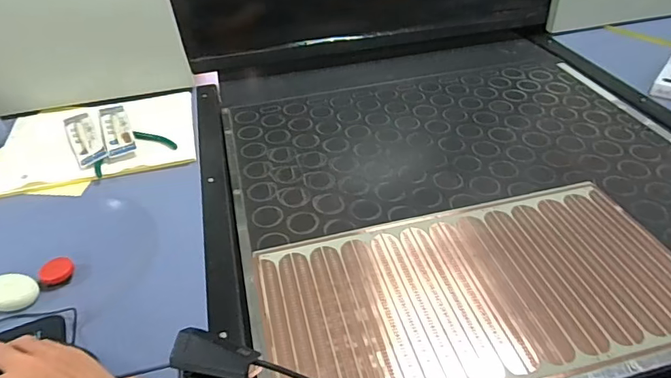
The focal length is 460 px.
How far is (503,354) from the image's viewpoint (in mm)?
461

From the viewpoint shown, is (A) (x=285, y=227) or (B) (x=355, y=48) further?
(B) (x=355, y=48)

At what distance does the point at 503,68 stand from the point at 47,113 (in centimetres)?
91.9

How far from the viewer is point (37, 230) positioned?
2.087 ft

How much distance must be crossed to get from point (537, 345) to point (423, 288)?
129 mm

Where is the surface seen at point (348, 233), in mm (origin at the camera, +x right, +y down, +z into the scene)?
(17, 58, 600)

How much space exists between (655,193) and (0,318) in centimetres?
86.5

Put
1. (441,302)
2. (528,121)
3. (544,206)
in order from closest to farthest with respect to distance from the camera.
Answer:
1. (441,302)
2. (544,206)
3. (528,121)

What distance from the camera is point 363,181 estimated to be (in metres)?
0.692

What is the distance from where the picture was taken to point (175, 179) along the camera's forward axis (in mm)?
709

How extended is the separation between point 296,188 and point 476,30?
2.067 ft

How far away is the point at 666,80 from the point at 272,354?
874 mm

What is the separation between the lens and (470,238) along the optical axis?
58.6 cm

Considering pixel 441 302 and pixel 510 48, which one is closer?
pixel 441 302

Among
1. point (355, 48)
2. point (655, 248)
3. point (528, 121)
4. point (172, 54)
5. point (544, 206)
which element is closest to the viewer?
point (655, 248)

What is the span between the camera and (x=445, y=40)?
103.2 cm

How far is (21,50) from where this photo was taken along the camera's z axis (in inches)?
31.61

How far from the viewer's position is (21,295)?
56.8cm

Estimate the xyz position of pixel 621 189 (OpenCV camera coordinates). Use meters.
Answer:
(0.404, 0.002, 0.653)

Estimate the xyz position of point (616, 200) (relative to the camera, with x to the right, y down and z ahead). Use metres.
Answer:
(0.388, 0.016, 0.639)

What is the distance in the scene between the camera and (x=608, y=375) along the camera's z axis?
43.9cm

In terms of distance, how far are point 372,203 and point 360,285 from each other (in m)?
0.149

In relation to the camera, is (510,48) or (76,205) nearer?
(76,205)
